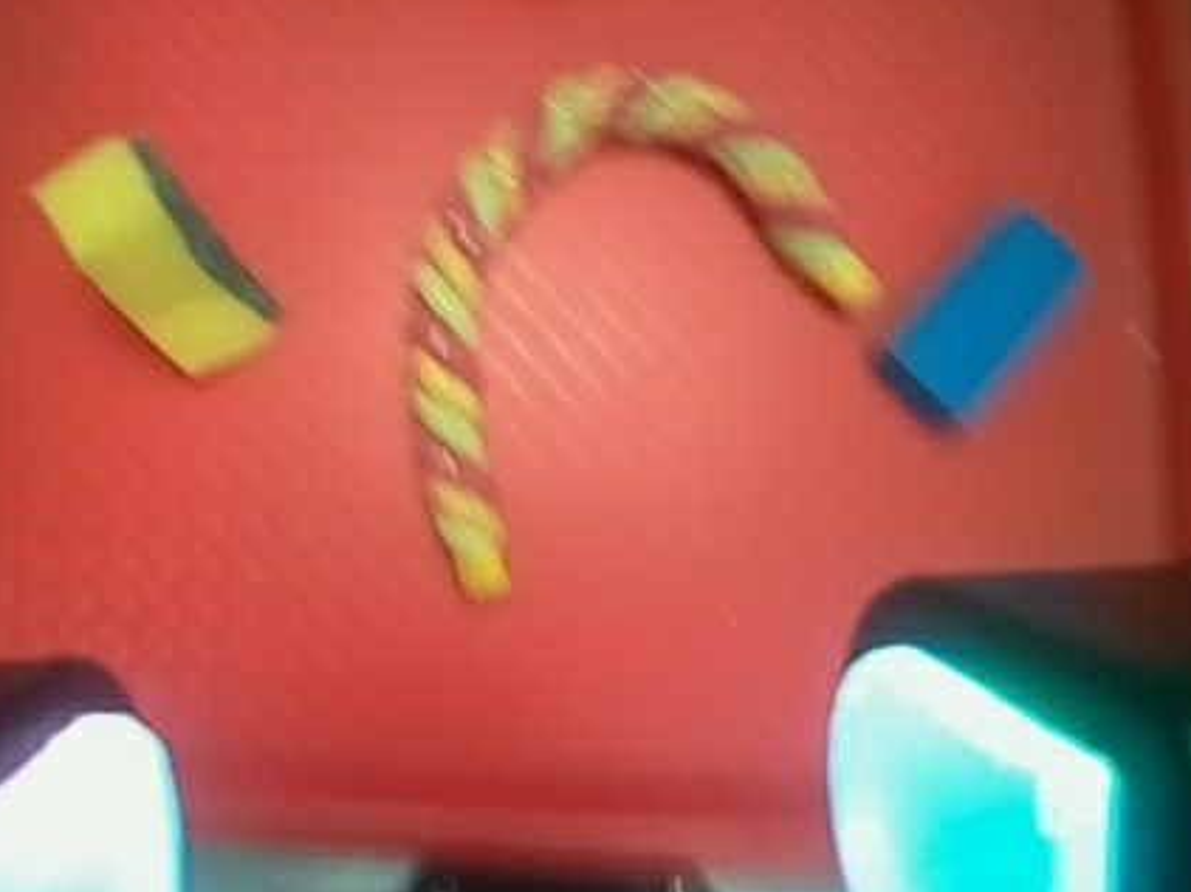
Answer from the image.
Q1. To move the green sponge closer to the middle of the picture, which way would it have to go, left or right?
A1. right

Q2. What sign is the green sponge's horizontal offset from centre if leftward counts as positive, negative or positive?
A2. positive

